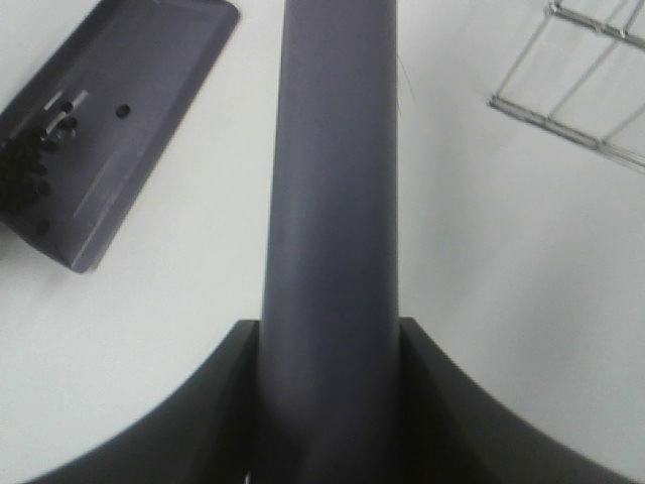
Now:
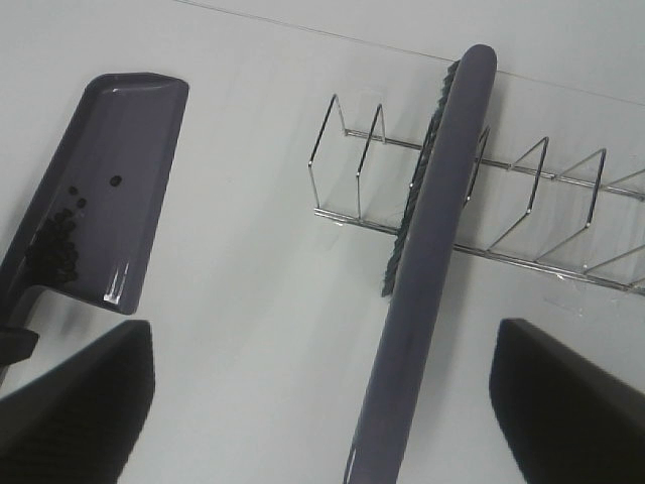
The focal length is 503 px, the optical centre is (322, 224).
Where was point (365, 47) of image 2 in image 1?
out of view
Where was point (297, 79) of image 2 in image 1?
out of view
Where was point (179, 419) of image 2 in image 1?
hidden
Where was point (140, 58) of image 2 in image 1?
out of view
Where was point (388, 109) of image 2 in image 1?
out of view
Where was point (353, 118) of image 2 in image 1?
out of view
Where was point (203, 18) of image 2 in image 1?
out of view
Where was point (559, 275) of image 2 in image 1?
out of view
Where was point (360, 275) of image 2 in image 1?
[529, 188]
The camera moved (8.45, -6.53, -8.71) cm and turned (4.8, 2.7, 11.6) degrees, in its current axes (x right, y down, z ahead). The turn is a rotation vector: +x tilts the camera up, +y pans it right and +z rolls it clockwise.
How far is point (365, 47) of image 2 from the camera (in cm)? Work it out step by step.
Match in image 1: out of view, so can't triangulate
Estimated depth ≈ 48.0 cm
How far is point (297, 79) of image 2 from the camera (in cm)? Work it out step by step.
Match in image 1: out of view, so can't triangulate
Estimated depth ≈ 48.0 cm
